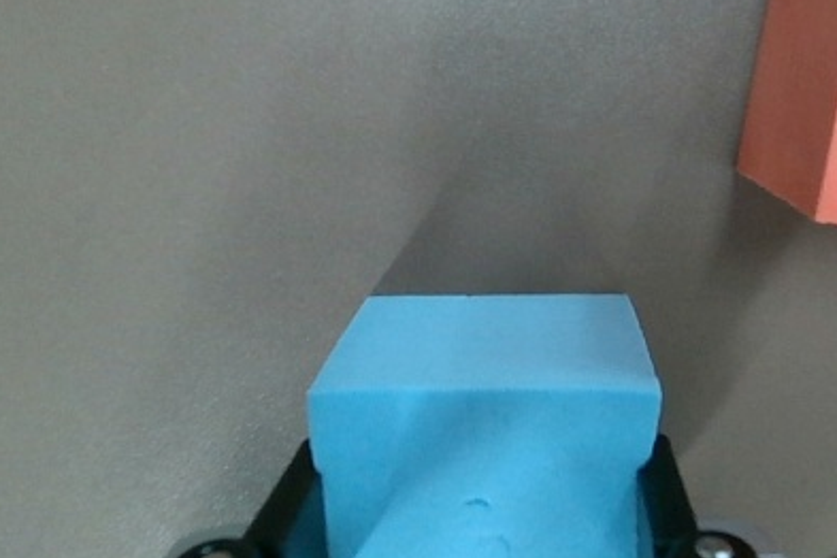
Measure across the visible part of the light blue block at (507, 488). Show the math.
Physical size ≈ 5.3 cm
Edge pixels: (324, 488), (633, 488)
Size in the image = 633 - 324 = 309 px
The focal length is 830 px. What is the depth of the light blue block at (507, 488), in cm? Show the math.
Depth = focal length * physical size / size in the image = 830 * 5.3 / 309 = 14.2 cm
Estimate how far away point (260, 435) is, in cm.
19.7
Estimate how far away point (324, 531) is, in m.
0.14
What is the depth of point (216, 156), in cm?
18.7
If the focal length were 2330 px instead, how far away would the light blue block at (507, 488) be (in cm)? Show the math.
Depth = focal length * physical size / size in the image = 2330 * 5.3 / 309 = 40.0 cm
